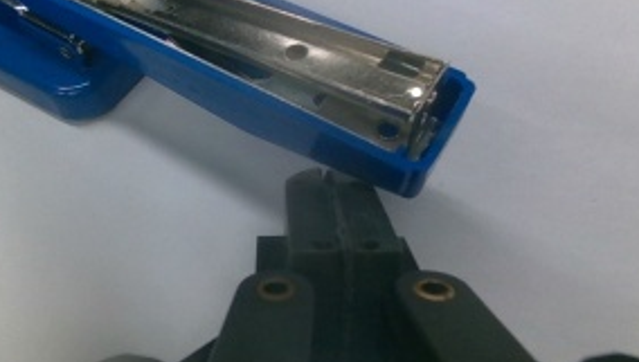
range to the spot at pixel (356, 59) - 89 mm
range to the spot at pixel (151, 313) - 104 mm
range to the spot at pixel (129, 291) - 106 mm
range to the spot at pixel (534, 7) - 152 mm
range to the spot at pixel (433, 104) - 87 mm
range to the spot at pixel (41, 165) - 120 mm
